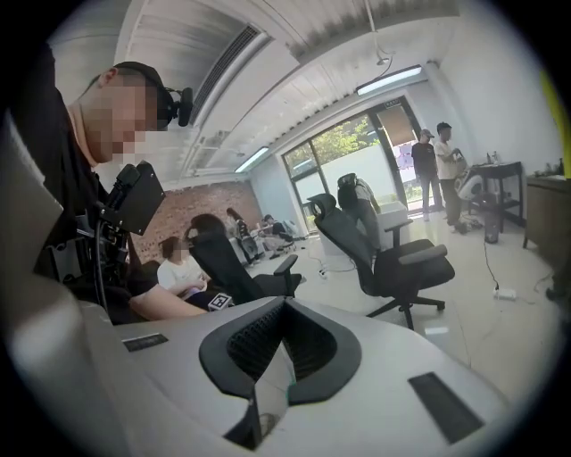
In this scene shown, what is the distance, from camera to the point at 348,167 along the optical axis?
4244 mm

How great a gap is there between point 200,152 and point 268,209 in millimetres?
3774

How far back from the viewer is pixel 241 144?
13.642 feet

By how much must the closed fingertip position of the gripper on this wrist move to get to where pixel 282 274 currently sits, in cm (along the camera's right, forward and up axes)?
(2.0, 97.9, -35.7)

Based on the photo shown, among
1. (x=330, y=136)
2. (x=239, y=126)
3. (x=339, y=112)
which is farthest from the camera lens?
(x=330, y=136)

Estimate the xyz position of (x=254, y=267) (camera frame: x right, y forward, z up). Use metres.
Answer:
(-0.895, 4.437, -1.429)

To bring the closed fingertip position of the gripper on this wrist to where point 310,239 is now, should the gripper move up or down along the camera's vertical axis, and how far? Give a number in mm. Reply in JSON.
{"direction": "down", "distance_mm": 520}

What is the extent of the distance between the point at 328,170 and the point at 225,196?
4277mm

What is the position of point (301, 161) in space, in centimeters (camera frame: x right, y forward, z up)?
(83.1, 516.0, 264.9)

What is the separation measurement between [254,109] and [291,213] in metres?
4.085

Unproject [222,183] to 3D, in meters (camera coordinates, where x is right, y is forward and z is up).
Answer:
(-2.486, 5.336, 1.805)

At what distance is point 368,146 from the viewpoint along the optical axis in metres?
3.634

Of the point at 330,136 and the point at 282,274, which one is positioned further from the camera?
the point at 330,136

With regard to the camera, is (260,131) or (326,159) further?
(326,159)

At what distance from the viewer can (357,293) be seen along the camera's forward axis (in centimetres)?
172.0

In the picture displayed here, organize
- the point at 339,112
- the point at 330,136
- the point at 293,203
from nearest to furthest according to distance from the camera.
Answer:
1. the point at 339,112
2. the point at 330,136
3. the point at 293,203

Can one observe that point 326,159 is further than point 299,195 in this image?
No

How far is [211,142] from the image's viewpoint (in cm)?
334.5

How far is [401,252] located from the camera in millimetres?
1144

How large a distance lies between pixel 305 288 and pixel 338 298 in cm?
70.9

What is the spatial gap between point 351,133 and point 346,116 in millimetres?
608

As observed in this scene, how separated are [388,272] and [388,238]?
1795 mm

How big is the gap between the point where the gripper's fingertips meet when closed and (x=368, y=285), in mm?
1235

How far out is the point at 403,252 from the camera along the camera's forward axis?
111.4 cm

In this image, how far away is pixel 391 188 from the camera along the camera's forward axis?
3.637 metres

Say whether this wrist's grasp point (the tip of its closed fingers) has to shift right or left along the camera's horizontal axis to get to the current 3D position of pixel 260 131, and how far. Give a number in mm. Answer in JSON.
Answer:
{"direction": "left", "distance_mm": 645}

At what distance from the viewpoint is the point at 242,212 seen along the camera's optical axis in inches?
229.26
